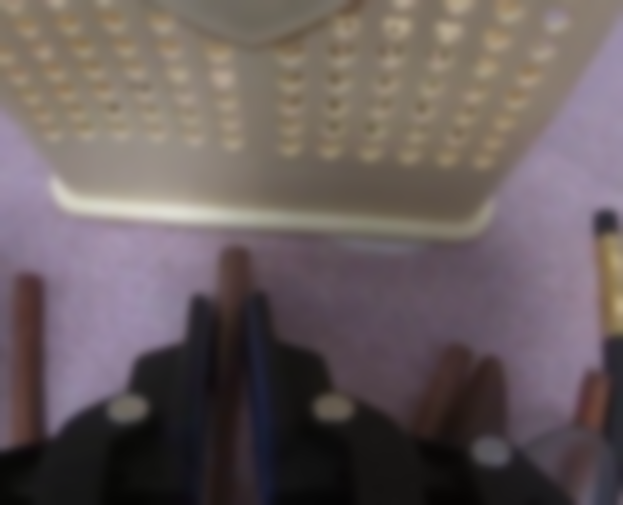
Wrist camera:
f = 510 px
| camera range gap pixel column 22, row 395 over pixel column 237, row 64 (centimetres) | 2.5 |
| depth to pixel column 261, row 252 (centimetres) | 13.6 |
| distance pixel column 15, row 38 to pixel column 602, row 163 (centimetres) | 17.5 |
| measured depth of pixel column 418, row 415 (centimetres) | 12.0 |
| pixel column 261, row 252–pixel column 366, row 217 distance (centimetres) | 2.9 |
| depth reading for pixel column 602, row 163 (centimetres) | 15.5 |
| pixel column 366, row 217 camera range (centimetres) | 13.6 |
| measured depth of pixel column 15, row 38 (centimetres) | 7.8 |
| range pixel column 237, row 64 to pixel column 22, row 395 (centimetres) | 9.6 |
